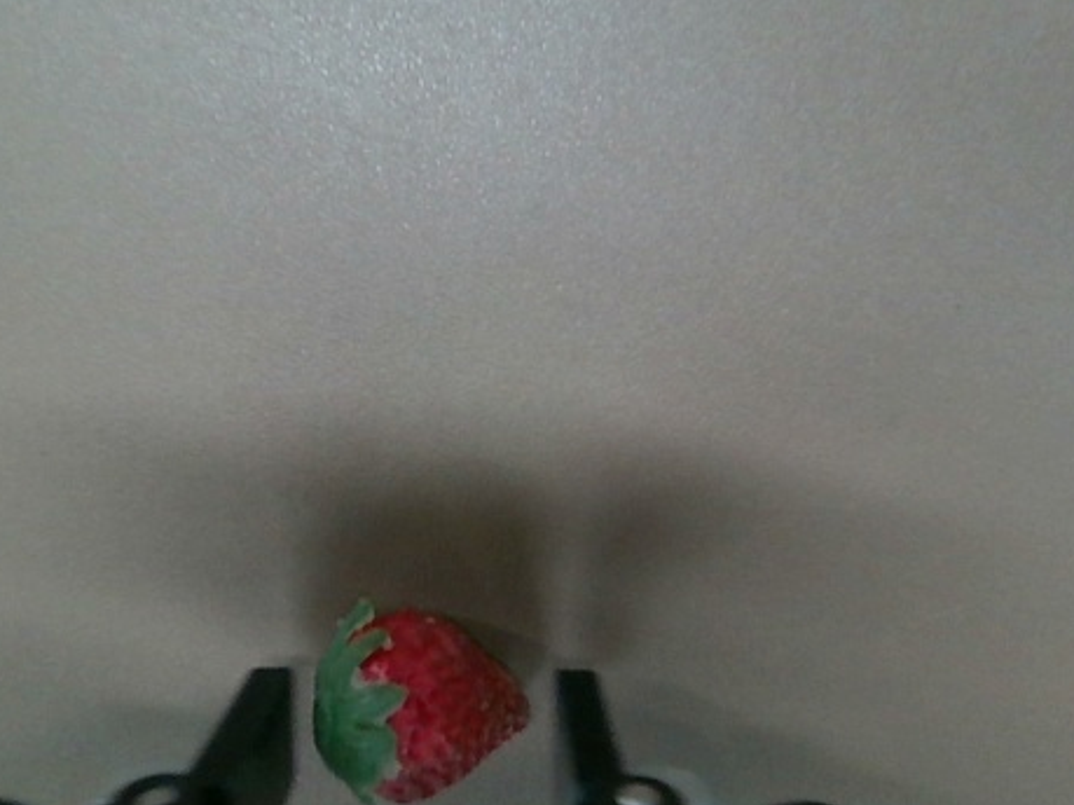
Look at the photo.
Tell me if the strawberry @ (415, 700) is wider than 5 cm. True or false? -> false
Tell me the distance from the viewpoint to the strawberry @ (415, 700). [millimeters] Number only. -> 140
